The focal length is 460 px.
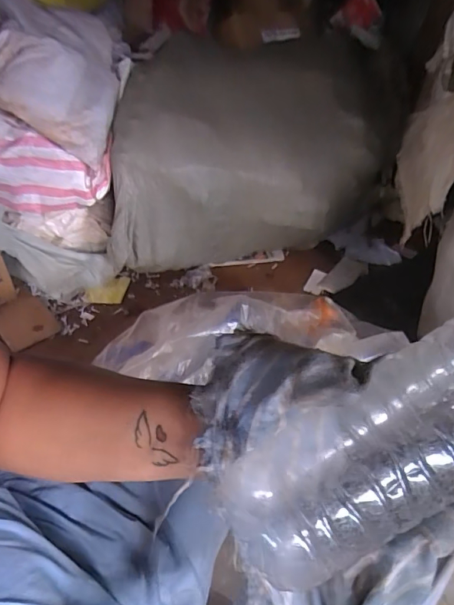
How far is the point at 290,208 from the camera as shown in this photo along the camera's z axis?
131.7 cm

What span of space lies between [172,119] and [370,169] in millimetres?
538

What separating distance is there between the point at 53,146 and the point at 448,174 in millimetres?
899

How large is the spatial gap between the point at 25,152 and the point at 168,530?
3.340ft

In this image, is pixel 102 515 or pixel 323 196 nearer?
pixel 102 515

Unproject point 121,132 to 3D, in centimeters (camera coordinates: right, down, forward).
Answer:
(-27.2, -42.6, 125.5)

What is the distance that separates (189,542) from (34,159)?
1.021m

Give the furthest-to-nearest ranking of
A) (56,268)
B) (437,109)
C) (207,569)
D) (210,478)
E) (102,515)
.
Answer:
1. (56,268)
2. (437,109)
3. (207,569)
4. (102,515)
5. (210,478)

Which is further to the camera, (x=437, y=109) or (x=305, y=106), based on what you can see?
(x=305, y=106)

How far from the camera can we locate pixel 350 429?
208 mm

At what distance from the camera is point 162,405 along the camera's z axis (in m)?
0.273

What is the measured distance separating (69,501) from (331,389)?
370mm

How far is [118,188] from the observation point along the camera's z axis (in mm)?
1246

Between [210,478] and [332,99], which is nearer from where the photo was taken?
[210,478]

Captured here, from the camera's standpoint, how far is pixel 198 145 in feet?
4.033

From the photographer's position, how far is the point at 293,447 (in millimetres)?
219

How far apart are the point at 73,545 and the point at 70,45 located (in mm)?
1190

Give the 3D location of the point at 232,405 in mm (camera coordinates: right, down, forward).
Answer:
(2, 51, 217)

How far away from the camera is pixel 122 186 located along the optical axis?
123.5cm

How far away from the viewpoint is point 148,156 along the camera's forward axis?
1.198 m

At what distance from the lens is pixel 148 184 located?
1.224 metres

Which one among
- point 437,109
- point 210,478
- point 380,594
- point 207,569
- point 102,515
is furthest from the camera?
point 437,109

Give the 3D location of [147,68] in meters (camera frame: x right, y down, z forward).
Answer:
(-0.217, -0.622, 1.342)
